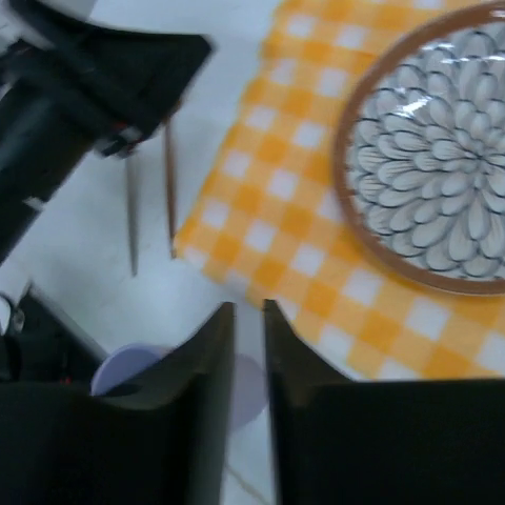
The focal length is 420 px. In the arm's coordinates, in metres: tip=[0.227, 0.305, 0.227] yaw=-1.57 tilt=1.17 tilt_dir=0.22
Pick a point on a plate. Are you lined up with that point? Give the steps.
Plate: at (466, 147)
Where the gripper would land if it went straight down: (372, 334)
Offset right in the picture ≈ 0.081 m
Offset up in the picture ≈ 0.132 m
Picture right, in the arm's axes = (cos(yaw), sin(yaw)) = (cos(-1.57), sin(-1.57)) = (0.001, -1.000)
Picture up, in the arm's axes = (-sin(yaw), cos(yaw)) = (1.000, 0.001)
Move = offset right × picture right + offset up × picture up = 0.081 × (0.001, -1.000) + 0.132 × (1.000, 0.001) = (0.132, -0.081) m
Goal = tip + move = (0.227, 0.305) + (0.132, -0.081) = (0.359, 0.224) m
Distance to move = √(0.132² + (-0.081)²) = 0.155 m
Lined up (within 0.02 m)? 0.155 ≥ 0.02, so no
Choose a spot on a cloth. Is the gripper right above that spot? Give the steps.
Cloth: at (265, 231)
Where the gripper would land if it went straight down: (372, 334)
Offset right in the picture ≈ -0.088 m
Offset up in the picture ≈ 0.093 m
Picture right, in the arm's axes = (cos(yaw), sin(yaw)) = (cos(-1.57), sin(-1.57)) = (0.001, -1.000)
Picture up, in the arm's axes = (-sin(yaw), cos(yaw)) = (1.000, 0.001)
Move = offset right × picture right + offset up × picture up = -0.088 × (0.001, -1.000) + 0.093 × (1.000, 0.001) = (0.093, 0.088) m
Goal = tip + move = (0.227, 0.305) + (0.093, 0.088) = (0.320, 0.393) m
Distance to move = √(0.093² + 0.088²) = 0.128 m
Lined up (within 0.02 m)? 0.128 ≥ 0.02, so no
